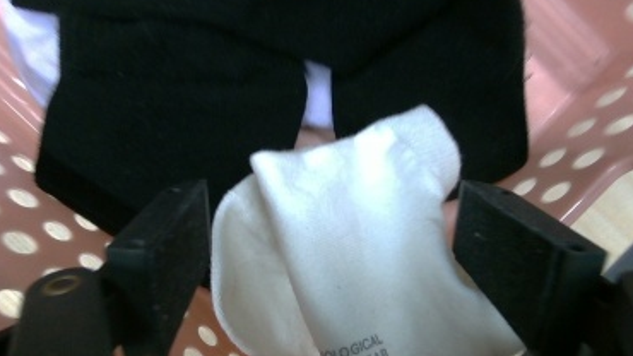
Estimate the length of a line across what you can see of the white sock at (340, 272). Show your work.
Actual size ≈ 6.4 cm
Endpoints: (215, 308), (446, 242)
Size in the image = sqrt((446 - 215)^2 + (308 - 242)^2) = 240 px
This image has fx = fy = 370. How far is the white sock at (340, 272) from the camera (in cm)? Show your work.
Depth = focal length * actual size / size in the image = 370 * 6.4 / 240 = 9.9 cm
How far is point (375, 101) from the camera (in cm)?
14.0
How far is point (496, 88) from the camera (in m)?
0.142
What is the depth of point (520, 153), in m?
0.145
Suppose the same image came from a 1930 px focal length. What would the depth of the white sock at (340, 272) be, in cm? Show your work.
Depth = focal length * actual size / size in the image = 1930 * 6.4 / 240 = 51.5 cm
